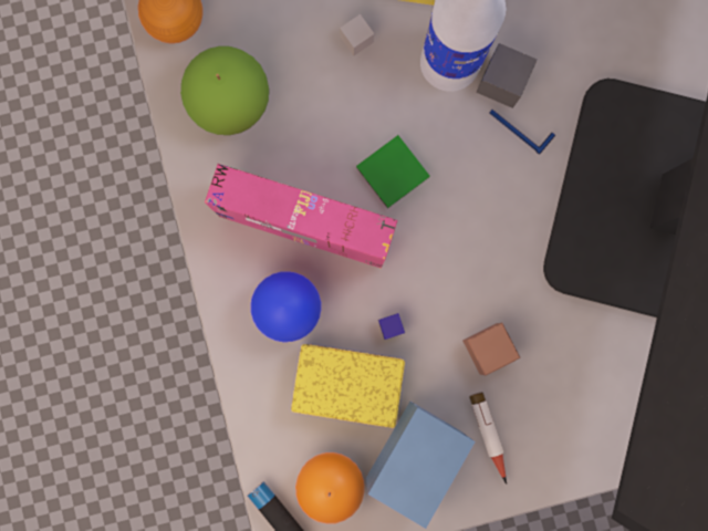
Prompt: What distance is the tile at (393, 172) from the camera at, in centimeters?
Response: ~83.3 cm

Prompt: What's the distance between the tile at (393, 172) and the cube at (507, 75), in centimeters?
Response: ~14.1 cm

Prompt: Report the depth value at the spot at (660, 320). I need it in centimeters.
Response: ~70.7 cm

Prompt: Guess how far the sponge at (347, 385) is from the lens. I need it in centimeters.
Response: ~78.6 cm

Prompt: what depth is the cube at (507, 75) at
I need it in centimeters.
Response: ~81.0 cm

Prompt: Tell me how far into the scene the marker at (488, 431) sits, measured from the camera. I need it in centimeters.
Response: ~80.5 cm

